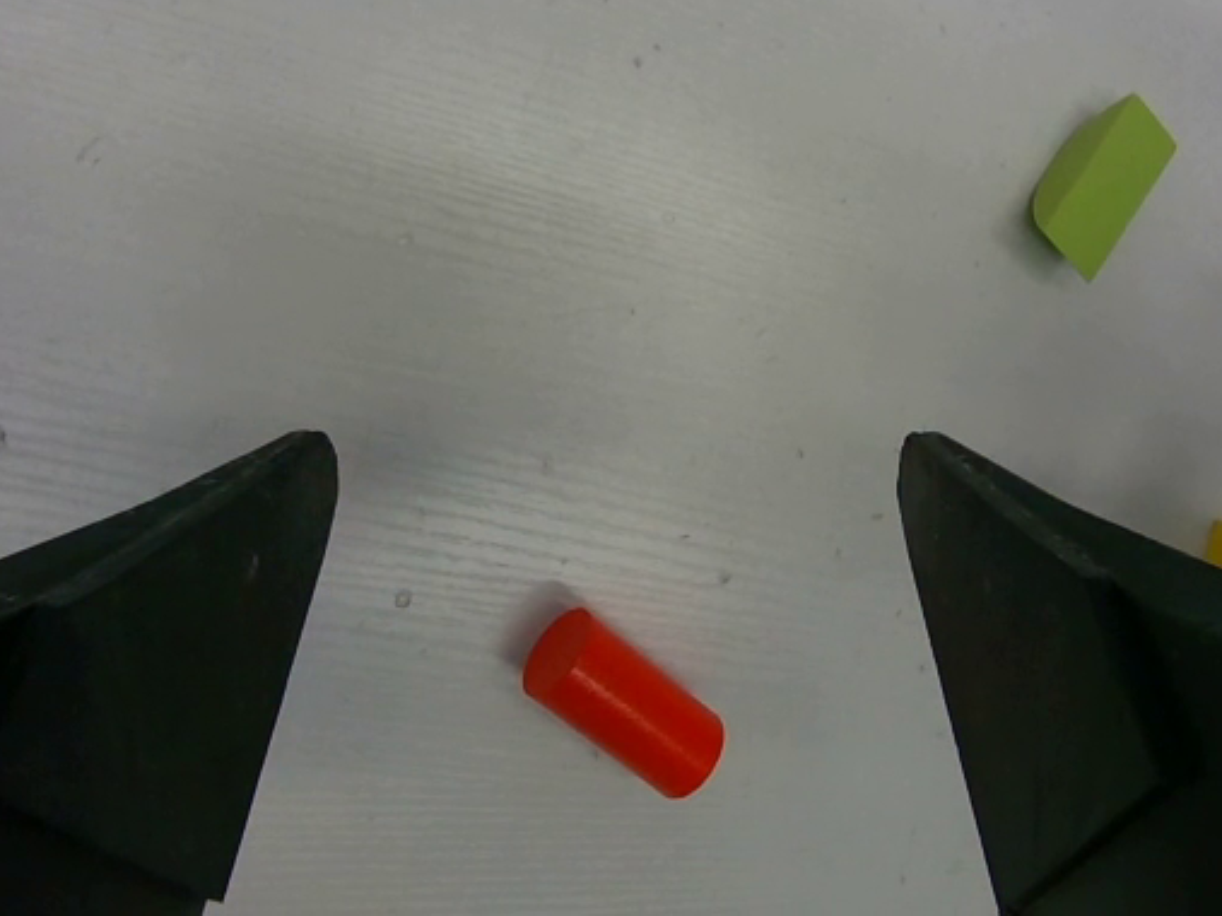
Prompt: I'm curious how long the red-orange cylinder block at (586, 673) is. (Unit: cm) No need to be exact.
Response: Roughly 5 cm.

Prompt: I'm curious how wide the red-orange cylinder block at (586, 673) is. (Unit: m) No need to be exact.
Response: Best guess: 0.02 m.

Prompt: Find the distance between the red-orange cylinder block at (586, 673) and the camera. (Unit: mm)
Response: Maybe 221 mm.

